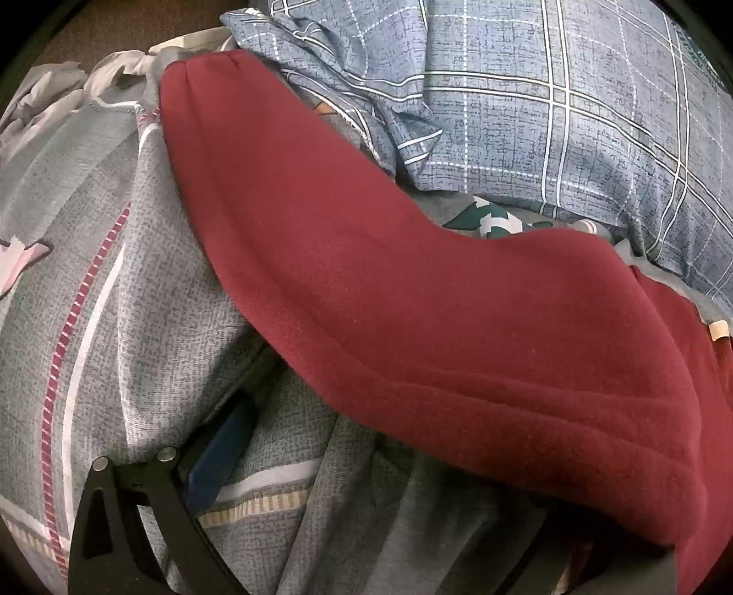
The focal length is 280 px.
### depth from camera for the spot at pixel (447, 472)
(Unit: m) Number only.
0.100

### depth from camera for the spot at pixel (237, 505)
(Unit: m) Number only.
0.097

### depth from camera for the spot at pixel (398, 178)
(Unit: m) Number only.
0.274

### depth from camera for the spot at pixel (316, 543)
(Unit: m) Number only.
0.082

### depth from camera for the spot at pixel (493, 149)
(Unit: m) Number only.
0.236

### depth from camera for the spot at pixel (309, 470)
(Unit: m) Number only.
0.105

